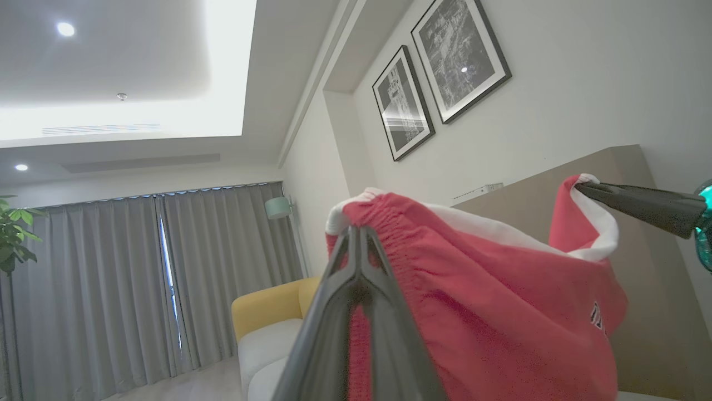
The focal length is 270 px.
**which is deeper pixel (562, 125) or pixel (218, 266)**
pixel (218, 266)

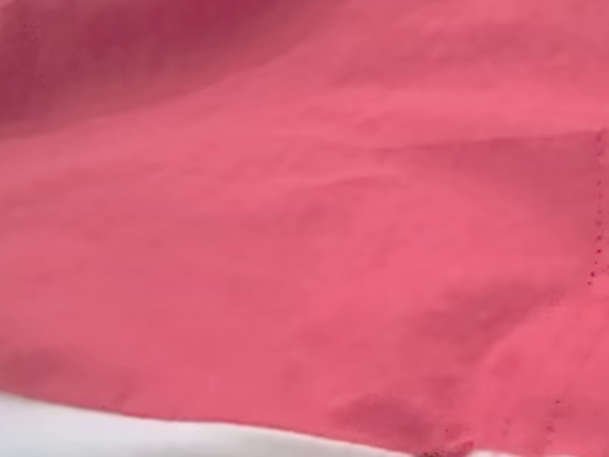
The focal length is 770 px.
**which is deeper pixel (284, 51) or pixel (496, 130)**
pixel (284, 51)

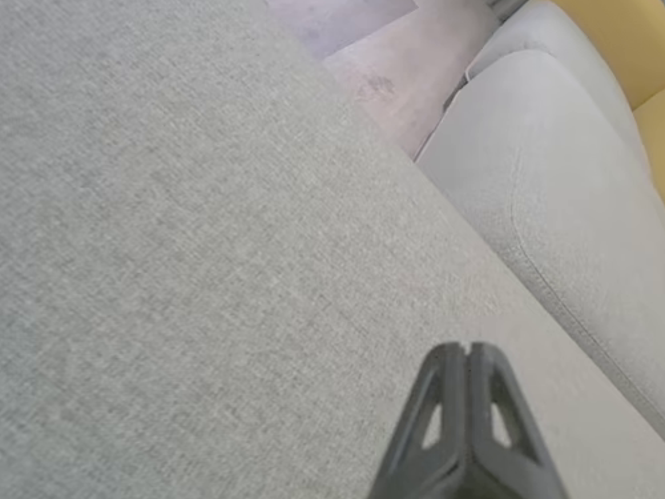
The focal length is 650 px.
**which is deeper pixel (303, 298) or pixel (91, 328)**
pixel (303, 298)

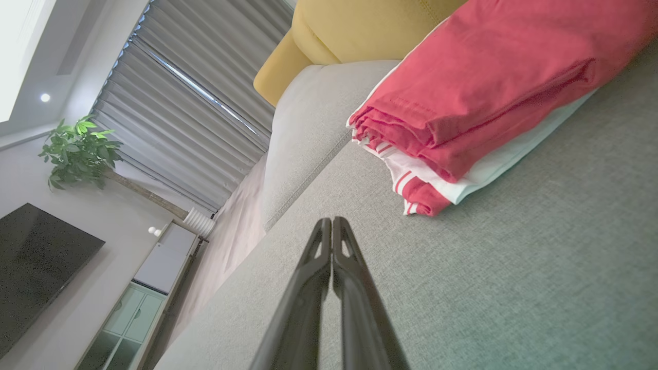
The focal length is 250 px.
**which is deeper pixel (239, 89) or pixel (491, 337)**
pixel (239, 89)

